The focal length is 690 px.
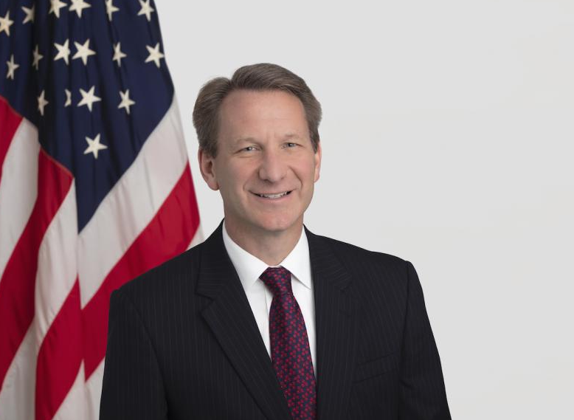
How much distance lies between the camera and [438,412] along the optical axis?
2.31 metres

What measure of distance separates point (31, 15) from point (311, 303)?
230 centimetres

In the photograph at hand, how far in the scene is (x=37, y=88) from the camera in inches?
137

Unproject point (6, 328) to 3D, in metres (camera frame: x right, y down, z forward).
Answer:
(-1.43, 0.61, 3.51)

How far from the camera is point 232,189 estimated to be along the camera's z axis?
210 centimetres

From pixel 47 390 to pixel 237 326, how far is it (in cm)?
181

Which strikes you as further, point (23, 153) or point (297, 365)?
point (23, 153)

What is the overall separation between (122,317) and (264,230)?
50cm

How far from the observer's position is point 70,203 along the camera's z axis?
11.3ft

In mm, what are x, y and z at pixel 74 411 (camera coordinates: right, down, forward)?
(-1069, 1015, 3479)

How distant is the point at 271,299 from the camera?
7.12ft

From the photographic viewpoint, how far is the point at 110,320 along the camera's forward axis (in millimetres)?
2152

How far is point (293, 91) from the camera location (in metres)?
2.16

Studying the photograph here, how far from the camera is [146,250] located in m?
3.58

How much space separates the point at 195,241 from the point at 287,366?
169 centimetres

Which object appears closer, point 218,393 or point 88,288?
point 218,393

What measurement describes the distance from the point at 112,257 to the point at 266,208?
1.74m

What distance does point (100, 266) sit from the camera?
355 cm

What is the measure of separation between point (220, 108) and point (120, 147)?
1.51m

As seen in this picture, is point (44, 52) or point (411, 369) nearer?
point (411, 369)

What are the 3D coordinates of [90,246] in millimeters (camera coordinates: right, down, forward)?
(-1011, 186, 3546)
